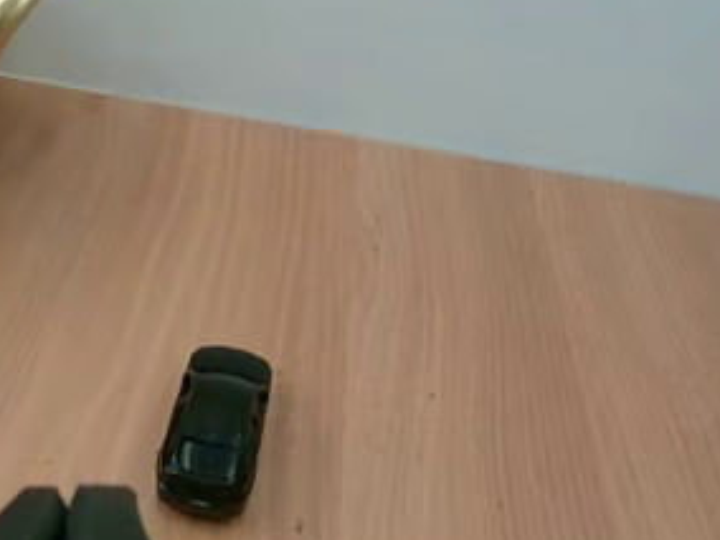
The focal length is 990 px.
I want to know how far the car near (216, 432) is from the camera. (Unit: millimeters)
~279 mm.
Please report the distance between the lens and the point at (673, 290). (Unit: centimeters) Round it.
~44 cm.
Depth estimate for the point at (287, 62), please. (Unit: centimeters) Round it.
~47 cm.
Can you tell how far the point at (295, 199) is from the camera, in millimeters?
~434 mm.
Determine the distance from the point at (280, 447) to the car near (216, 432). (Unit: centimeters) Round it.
~3 cm.
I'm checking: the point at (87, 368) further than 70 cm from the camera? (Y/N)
N.
